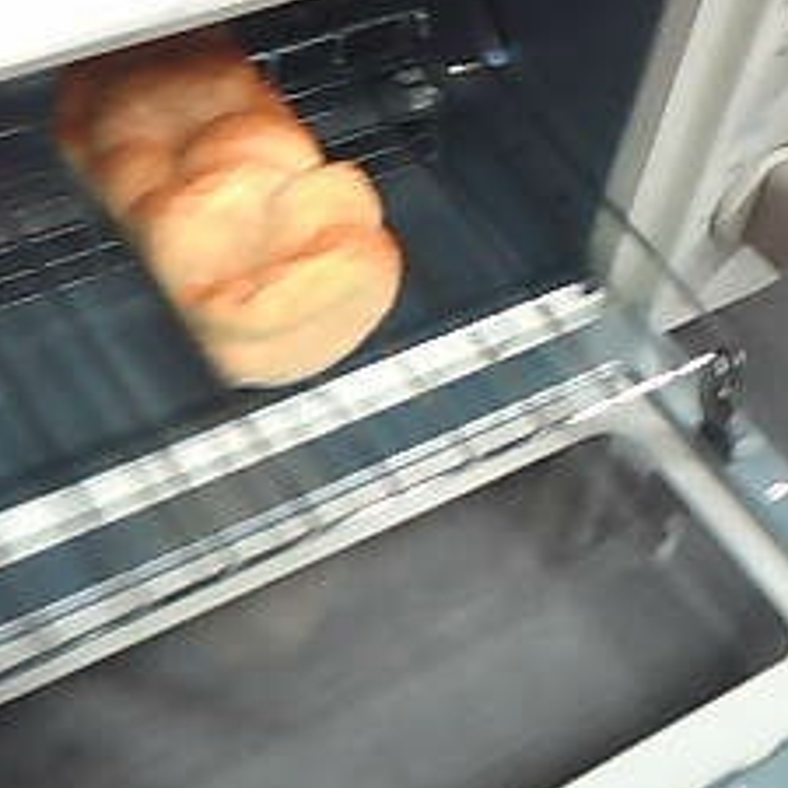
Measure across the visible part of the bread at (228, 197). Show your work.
Actual size ≈ 5.3 cm
Opposite edges: (140, 260), (314, 137)
Size in pixels = √((314 - 140)² + (260 - 137)²) = 213 px
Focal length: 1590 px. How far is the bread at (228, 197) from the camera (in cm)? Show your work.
Depth = focal length × actual size / size in pixels = 1590 × 5.3 / 213 = 39.6 cm
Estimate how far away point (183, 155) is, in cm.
38.6
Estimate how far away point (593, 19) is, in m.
0.429
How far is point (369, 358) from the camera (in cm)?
43.7
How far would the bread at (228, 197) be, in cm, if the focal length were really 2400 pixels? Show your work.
Depth = focal length × actual size / size in pixels = 2400 × 5.3 / 213 = 59.7 cm
